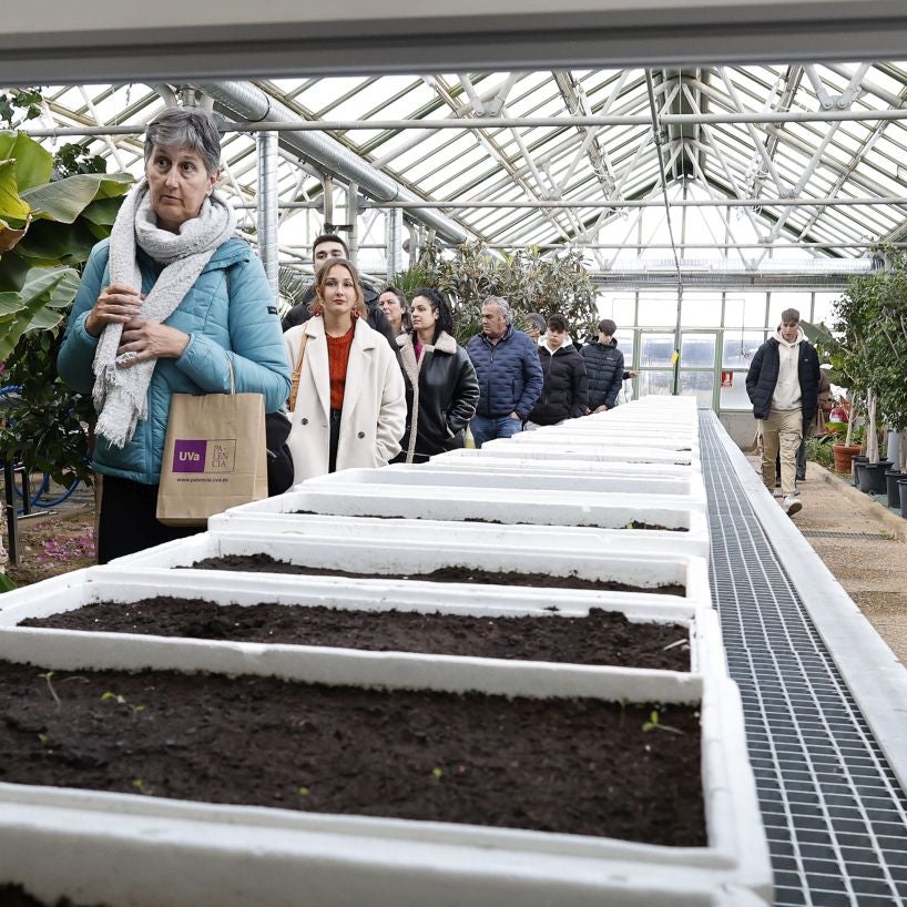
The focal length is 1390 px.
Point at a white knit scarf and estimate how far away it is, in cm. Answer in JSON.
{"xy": [159, 298], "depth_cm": 264.1}
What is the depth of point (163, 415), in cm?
269.2
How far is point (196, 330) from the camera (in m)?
2.702
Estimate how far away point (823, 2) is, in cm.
112.2
